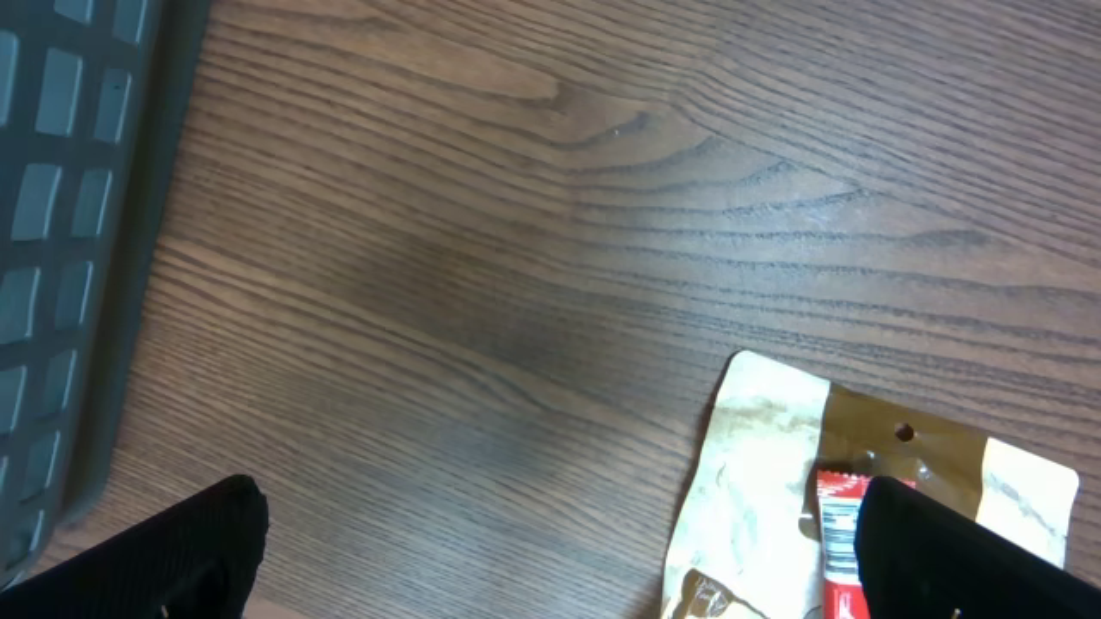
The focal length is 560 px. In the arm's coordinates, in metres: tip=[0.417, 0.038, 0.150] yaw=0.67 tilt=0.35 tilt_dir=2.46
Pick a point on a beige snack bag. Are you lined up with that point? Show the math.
Beige snack bag: at (793, 429)
Going straight down, the gripper lands at: (579, 348)
Offset right in the image ≈ 0.094 m
Offset up in the image ≈ -0.033 m
Image right, in the arm's axes = (cos(yaw), sin(yaw)) = (cos(0.67), sin(0.67)) = (0.784, 0.621)
Image up, in the arm's axes = (-sin(yaw), cos(yaw)) = (-0.621, 0.784)
Move = offset right * image right + offset up * image up = 0.094 * (0.784, 0.621) + (-0.033) * (-0.621, 0.784) = (0.094, 0.033) m
Target = tip + move = (0.417, 0.038) + (0.094, 0.033) = (0.511, 0.071) m
Length of the move = sqrt(0.094^2 + 0.033^2) = 0.100 m
Lined up (within 0.02 m)? 0.100 >= 0.02, so no
